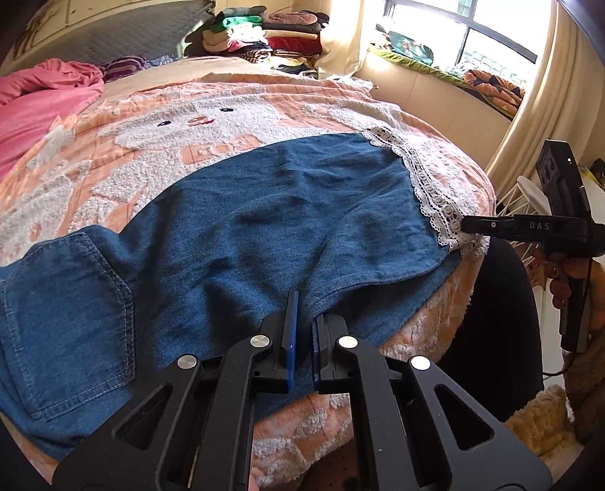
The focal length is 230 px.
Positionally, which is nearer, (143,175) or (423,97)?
(143,175)

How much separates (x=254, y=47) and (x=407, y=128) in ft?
4.88

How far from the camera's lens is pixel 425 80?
1.23m

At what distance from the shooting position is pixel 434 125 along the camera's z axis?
135.1 centimetres

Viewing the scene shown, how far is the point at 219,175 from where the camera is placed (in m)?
0.17

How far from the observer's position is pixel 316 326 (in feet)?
0.30

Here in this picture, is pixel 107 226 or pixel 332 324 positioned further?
pixel 107 226

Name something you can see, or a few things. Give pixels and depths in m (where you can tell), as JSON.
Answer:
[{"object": "back pocket", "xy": [68, 313]}, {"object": "peach blanket", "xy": [125, 150], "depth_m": 0.236}, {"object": "blue denim pants", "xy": [242, 241], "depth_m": 0.142}]

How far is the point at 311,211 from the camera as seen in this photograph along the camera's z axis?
17.3 centimetres

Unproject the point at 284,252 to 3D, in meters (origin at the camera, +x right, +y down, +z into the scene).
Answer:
(-0.011, 0.007, 0.146)

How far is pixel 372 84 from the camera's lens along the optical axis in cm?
137.1

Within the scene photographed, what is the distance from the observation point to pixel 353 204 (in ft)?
0.62

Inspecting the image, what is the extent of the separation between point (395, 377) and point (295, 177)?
0.524ft

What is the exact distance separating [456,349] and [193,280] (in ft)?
0.93

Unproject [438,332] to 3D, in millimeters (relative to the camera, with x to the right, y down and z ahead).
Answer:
(143, 96, 202)

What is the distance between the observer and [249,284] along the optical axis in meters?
0.13

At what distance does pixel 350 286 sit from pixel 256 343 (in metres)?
0.07

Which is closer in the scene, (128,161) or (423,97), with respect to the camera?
(128,161)
